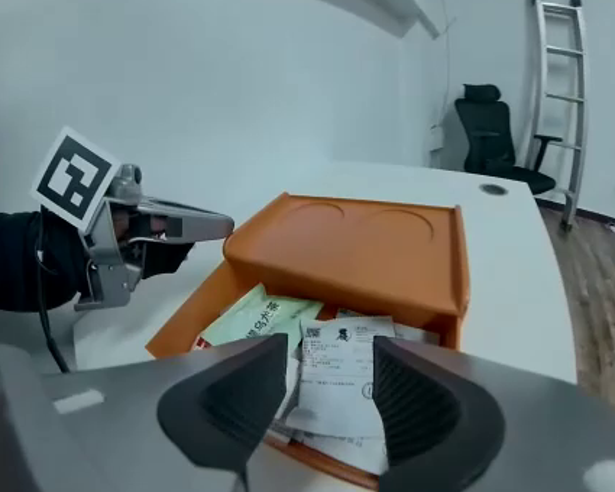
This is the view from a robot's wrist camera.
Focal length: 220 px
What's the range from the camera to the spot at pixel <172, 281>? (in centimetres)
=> 33.0 centimetres
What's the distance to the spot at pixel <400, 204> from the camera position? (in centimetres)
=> 25.2 centimetres
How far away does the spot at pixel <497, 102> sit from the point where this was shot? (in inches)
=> 48.1 inches
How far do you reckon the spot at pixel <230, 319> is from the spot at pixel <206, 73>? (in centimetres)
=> 45.6 centimetres
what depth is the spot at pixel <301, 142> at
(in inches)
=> 24.3 inches
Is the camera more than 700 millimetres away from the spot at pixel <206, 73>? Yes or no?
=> No
